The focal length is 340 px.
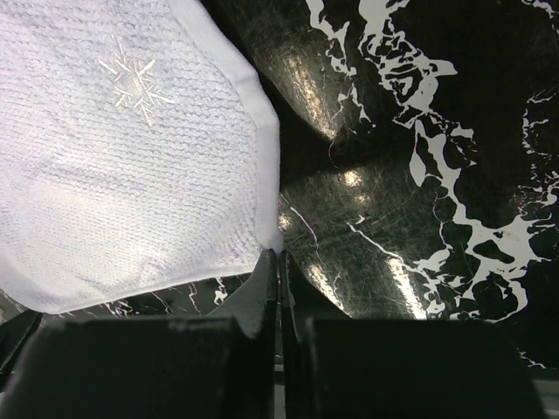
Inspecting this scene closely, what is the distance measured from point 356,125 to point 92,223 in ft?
0.739

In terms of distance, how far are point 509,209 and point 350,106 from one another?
8.0cm

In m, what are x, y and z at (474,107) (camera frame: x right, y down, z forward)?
(0.071, -0.039, 0.125)

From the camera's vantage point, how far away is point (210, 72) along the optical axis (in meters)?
0.154

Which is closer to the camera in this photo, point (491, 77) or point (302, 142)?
point (491, 77)

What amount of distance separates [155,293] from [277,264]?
0.725 ft

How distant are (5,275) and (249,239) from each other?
0.379 metres

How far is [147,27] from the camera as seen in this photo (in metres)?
0.152

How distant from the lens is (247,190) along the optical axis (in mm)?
185

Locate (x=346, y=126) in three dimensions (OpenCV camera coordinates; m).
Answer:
(0.027, -0.038, 0.148)

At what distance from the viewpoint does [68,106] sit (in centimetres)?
20.0

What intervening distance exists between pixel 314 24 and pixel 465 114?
0.066 metres

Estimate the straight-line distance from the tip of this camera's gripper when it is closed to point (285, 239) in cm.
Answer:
5.6

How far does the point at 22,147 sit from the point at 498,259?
1.003ft

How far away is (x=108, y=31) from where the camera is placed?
0.529 ft

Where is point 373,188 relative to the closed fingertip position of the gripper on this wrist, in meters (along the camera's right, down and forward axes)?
(0.044, -0.031, 0.012)

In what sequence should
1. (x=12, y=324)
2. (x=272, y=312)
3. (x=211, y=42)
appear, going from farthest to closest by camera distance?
(x=12, y=324) → (x=211, y=42) → (x=272, y=312)

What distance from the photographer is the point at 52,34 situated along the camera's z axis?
0.174m

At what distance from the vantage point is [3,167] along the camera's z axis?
266mm

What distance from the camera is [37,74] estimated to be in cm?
19.4

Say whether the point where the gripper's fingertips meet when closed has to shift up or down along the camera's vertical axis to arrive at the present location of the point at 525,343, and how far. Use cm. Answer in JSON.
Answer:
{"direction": "down", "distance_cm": 5.1}

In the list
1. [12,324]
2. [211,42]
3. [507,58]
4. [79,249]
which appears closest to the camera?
[507,58]

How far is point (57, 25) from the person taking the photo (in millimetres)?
170

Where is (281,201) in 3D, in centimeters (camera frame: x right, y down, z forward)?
(-0.1, -0.7, 18.8)

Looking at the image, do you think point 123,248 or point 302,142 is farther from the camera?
point 123,248

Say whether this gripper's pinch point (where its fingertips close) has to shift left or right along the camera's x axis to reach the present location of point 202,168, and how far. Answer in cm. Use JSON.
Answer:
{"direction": "left", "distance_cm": 4.3}

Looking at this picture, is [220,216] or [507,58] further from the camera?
[220,216]
